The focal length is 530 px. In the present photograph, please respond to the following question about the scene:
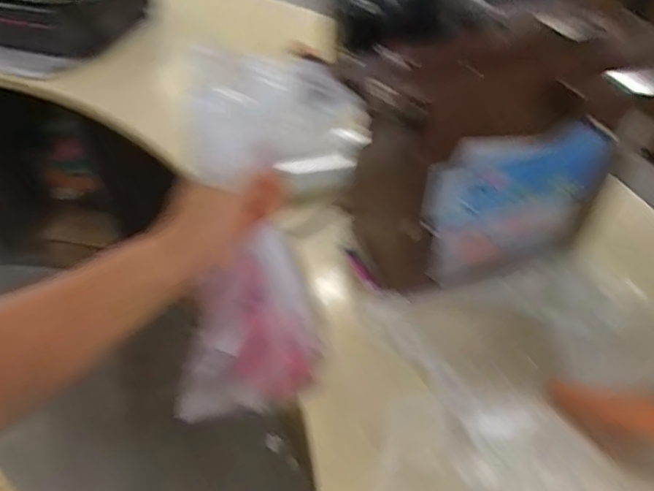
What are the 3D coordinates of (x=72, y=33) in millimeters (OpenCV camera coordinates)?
(-615, -511, 1275)

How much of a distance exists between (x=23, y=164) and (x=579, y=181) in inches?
81.59

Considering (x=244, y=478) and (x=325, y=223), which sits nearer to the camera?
(x=325, y=223)

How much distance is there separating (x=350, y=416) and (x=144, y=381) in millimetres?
851

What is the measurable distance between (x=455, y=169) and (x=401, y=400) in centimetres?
28.5

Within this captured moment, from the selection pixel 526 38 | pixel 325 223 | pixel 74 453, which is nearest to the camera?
pixel 526 38

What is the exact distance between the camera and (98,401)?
1.292 meters

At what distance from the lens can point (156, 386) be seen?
4.363 ft

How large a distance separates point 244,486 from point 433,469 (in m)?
0.890

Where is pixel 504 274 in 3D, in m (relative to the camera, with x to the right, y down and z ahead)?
(0.252, 0.041, 0.750)

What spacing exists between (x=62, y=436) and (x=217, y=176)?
1.156 meters

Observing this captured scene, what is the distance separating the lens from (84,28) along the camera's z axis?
1.268 metres

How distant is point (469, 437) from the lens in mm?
619

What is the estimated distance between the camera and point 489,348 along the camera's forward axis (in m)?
0.689

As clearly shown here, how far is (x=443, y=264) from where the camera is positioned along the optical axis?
0.715 meters

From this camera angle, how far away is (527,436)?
0.616 meters

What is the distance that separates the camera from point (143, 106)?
1214 mm

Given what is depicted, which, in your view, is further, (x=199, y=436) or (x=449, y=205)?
(x=199, y=436)

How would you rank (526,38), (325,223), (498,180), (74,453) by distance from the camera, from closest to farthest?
(526,38), (498,180), (325,223), (74,453)

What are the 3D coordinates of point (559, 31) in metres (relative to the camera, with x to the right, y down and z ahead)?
(0.246, -0.226, 0.557)

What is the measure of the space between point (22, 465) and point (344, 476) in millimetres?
992

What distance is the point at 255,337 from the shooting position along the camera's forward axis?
1.409 ft

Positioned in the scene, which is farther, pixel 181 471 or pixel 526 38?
pixel 181 471
